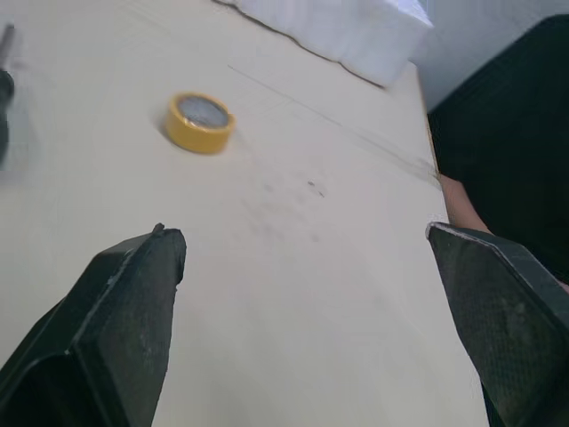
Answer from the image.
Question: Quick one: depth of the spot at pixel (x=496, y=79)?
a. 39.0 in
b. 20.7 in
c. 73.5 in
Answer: b.

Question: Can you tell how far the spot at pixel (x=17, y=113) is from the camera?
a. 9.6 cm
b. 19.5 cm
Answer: b.

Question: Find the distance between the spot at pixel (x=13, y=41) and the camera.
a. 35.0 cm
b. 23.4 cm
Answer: b.

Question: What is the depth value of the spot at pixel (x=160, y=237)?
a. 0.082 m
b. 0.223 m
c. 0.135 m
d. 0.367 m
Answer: a.

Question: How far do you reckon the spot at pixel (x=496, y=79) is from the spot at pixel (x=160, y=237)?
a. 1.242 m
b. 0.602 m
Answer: b.

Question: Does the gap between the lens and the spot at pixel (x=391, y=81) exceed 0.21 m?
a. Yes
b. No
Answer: a.

